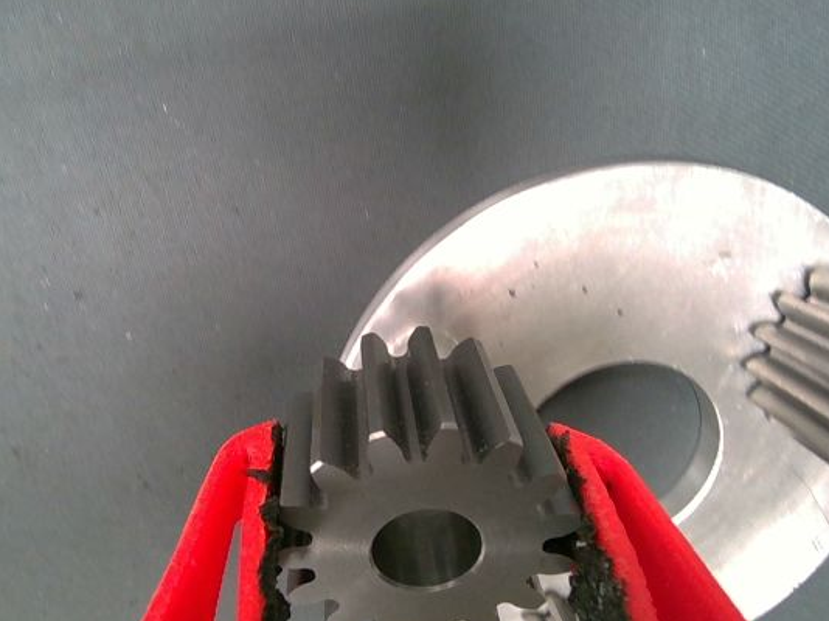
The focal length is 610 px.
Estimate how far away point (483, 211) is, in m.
0.12
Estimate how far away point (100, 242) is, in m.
0.13
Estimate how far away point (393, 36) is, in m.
0.12
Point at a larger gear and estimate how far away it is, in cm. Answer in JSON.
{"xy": [427, 496], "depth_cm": 7.8}
